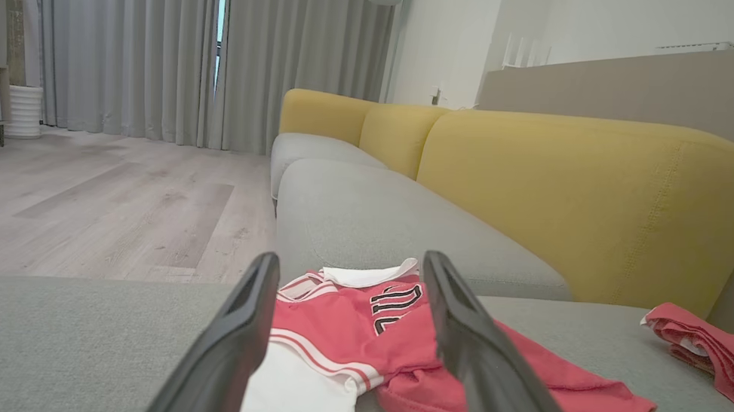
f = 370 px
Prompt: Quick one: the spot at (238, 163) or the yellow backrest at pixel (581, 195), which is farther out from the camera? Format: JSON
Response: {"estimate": "spot at (238, 163)"}

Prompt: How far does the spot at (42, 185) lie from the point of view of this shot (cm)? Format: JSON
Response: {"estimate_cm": 163.9}

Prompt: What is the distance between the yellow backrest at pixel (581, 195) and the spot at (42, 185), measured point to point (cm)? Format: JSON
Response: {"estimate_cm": 215.9}

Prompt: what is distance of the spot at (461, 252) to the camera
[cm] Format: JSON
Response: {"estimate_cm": 73.2}

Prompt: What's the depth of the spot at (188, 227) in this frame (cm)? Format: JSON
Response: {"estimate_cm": 151.1}

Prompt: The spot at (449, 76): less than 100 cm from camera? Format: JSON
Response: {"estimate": false}

